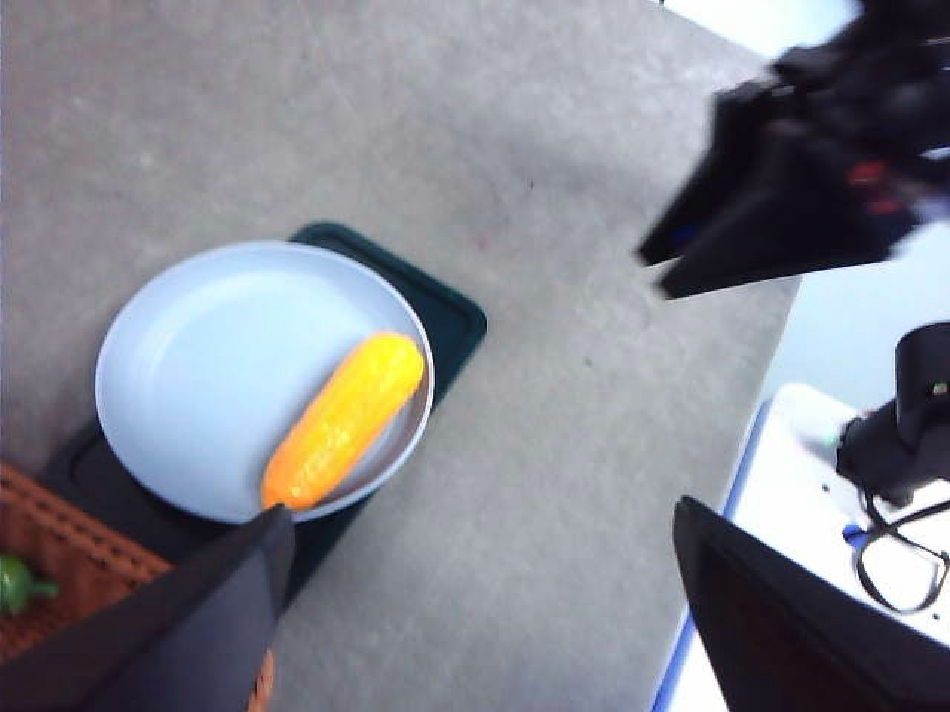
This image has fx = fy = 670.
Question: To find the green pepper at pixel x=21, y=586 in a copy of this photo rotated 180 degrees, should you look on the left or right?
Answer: right

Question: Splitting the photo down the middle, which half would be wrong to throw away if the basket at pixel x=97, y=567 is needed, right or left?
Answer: left

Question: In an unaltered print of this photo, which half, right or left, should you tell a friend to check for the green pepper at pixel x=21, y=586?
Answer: left

